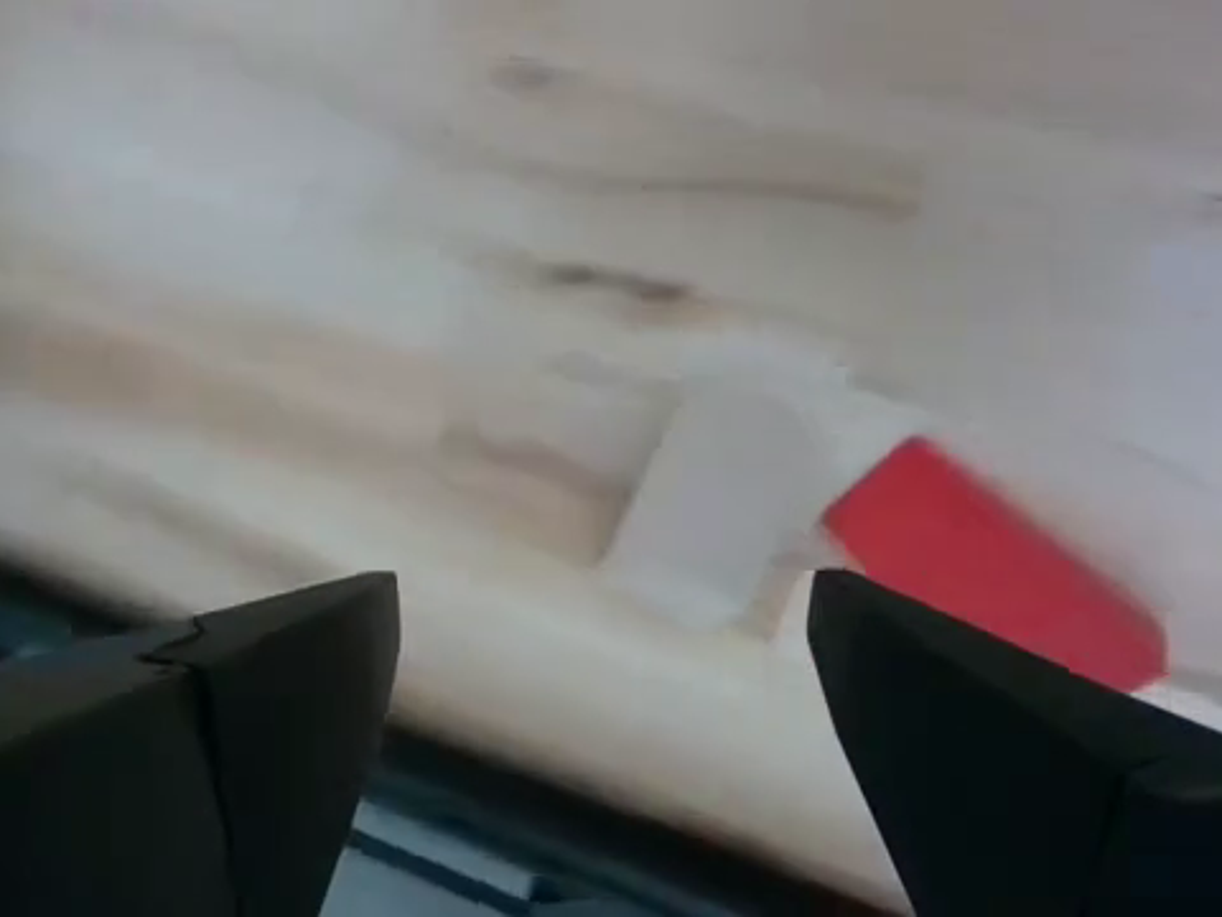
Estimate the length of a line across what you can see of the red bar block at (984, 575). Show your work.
Physical size ≈ 7.0 cm
Edge pixels: (863, 479), (1126, 688)
Apparent size = √((1126 − 863)² + (688 − 479)²) = 336 px
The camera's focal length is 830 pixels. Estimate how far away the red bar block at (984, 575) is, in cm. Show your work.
Distance from the camera = focal length × physical size ÷ apparent size = 830 × 7.0 ÷ 336 = 17.3 cm
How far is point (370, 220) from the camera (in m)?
0.171
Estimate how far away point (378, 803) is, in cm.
23.6
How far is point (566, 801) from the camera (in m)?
0.230
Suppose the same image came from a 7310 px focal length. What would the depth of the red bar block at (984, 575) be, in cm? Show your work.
Distance from the camera = focal length × physical size ÷ apparent size = 7310 × 7.0 ÷ 336 = 152.3 cm
